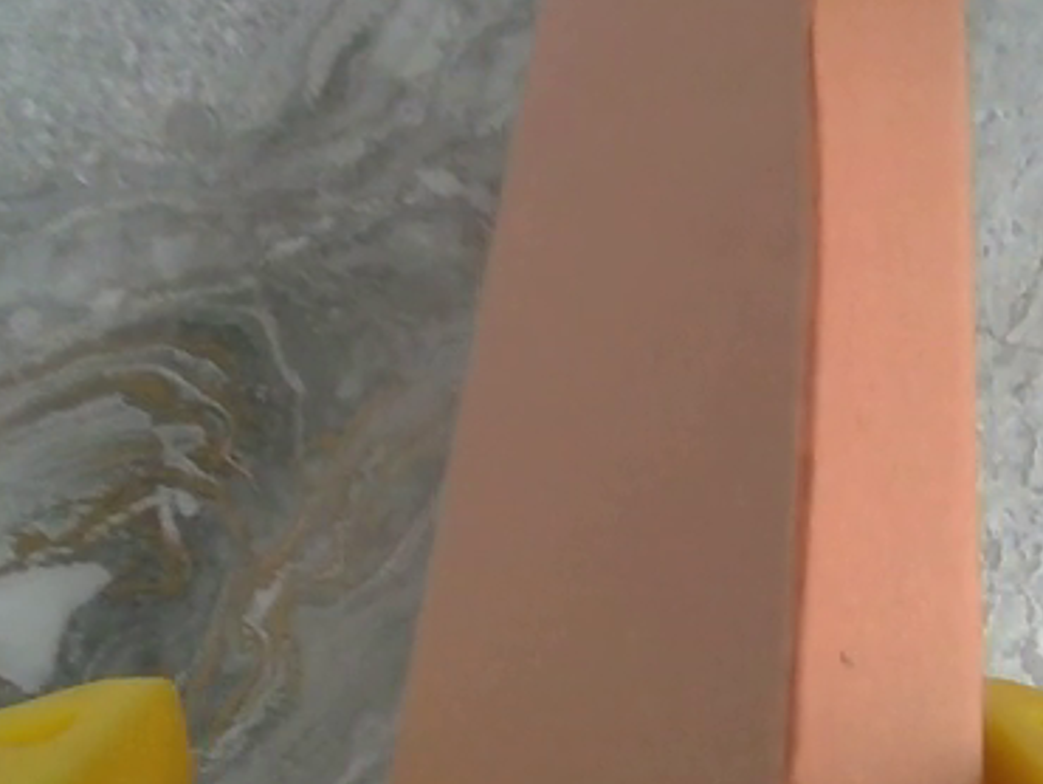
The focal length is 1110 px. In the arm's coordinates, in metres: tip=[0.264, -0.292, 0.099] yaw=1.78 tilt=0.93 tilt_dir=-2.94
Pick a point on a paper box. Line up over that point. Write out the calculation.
Paper box: pixel (692, 382)
Going straight down, the gripper lands at: (553, 742)
Gap right in the picture ≈ 0.011 m
Gap up in the picture ≈ 0.024 m
Picture right, in the arm's axes = (cos(yaw), sin(yaw)) = (cos(1.78), sin(1.78)) = (-0.208, 0.978)
Picture up, in the arm's axes = (-sin(yaw), cos(yaw)) = (-0.978, -0.208)
Move = gap right × picture right + gap up × picture up = 0.011 × (-0.208, 0.978) + 0.024 × (-0.978, -0.208) = (-0.026, 0.006) m
Target = tip + move = (0.264, -0.292) + (-0.026, 0.006) = (0.238, -0.286) m
Distance to move = √((-0.026)² + 0.006²) = 0.027 m
Lined up before the move (within 0.02 m)? 0.027 ≥ 0.02, so no
